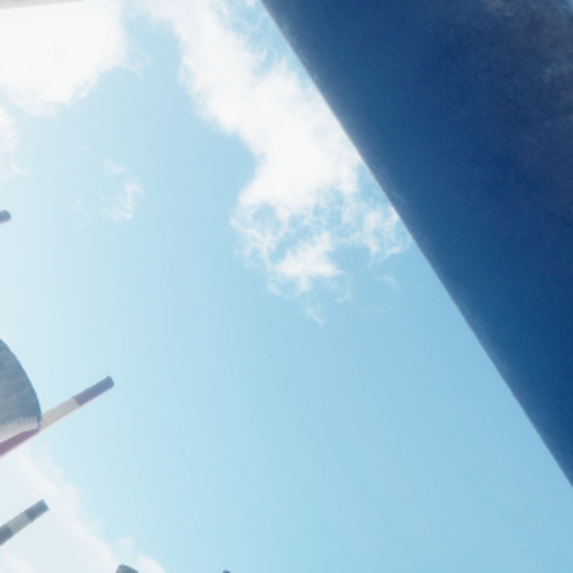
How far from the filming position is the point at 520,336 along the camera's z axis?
1229 millimetres

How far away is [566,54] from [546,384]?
66 cm

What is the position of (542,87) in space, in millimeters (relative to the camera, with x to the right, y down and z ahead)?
(483, -377, 1084)

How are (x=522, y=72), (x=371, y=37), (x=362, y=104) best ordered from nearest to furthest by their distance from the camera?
(x=522, y=72)
(x=371, y=37)
(x=362, y=104)

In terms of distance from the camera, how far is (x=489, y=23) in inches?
42.7

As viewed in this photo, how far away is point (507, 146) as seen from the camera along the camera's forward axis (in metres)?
1.11

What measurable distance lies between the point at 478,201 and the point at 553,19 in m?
0.37

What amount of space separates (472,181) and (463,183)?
0.02m

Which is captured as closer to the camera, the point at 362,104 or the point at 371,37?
the point at 371,37

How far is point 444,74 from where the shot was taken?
1.12 meters

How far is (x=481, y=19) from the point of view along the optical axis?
3.56 feet

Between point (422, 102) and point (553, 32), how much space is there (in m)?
0.27

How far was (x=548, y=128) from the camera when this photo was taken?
3.55ft

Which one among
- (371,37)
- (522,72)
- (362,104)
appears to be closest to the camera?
(522,72)

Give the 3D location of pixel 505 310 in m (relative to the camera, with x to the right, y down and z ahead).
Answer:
(0.46, 0.05, 1.23)

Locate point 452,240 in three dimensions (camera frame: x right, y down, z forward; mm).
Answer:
(355, -102, 1243)

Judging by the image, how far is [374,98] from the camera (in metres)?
1.22

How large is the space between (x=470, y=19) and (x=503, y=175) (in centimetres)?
30

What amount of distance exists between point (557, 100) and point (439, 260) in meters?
0.41

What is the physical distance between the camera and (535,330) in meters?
1.19

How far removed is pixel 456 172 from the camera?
3.82 ft

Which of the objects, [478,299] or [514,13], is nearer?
[514,13]

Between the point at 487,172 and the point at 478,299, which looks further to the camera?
the point at 478,299
